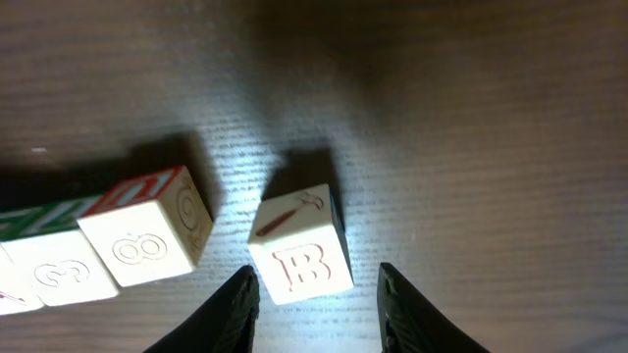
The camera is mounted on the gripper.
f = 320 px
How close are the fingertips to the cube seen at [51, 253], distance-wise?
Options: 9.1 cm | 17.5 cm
9.1 cm
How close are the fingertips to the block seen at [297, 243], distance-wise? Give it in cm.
1.6 cm
